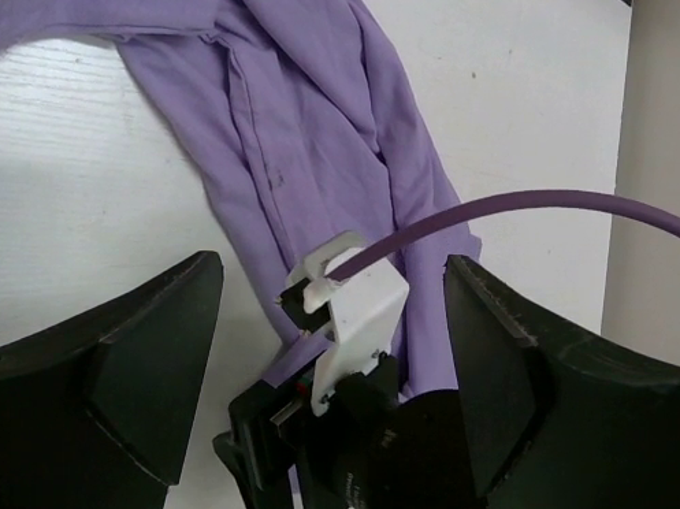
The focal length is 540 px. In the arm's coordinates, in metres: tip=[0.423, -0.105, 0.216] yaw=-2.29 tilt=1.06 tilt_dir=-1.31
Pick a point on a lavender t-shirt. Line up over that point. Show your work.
Lavender t-shirt: pixel (240, 25)
Where the gripper would land: (82, 215)
Error right in the image ≈ 0.087 m
Error up in the image ≈ 0.113 m
Image right, in the arm's axes = (cos(yaw), sin(yaw)) = (cos(-2.29), sin(-2.29)) = (-0.659, -0.752)
Image up, in the arm's axes = (-sin(yaw), cos(yaw)) = (0.752, -0.659)
Move = error right * image right + error up * image up = 0.087 * (-0.659, -0.752) + 0.113 * (0.752, -0.659) = (0.028, -0.140) m
Target = tip + move = (0.423, -0.105) + (0.028, -0.140) = (0.451, -0.245) m
Distance to move = sqrt(0.028^2 + (-0.140)^2) = 0.143 m
Already lined up (within 0.02 m)? 0.143 >= 0.02, so no
